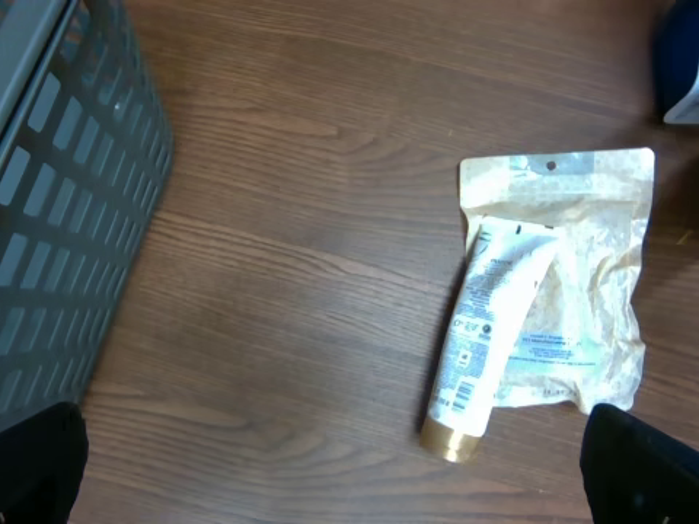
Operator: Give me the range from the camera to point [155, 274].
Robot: 43.1 cm
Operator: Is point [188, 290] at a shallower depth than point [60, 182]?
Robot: No
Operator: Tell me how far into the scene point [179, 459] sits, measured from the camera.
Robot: 41.1 cm
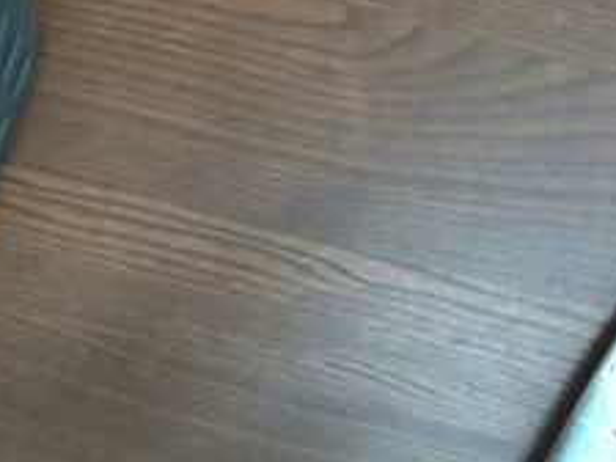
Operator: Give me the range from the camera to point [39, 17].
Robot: 46.5 cm
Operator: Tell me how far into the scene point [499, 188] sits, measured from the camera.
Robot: 44.9 cm
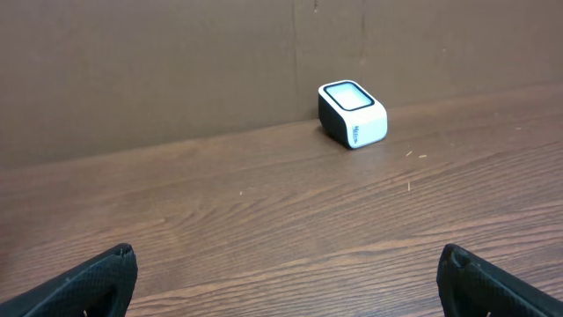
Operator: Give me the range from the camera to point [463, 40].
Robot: 63.5 cm
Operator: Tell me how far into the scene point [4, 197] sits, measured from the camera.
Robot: 47.3 cm
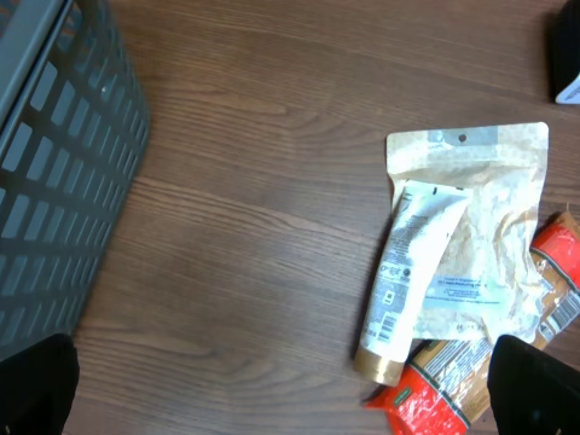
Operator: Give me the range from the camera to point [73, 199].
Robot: 28.8 cm
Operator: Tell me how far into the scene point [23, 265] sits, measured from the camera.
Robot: 24.7 cm
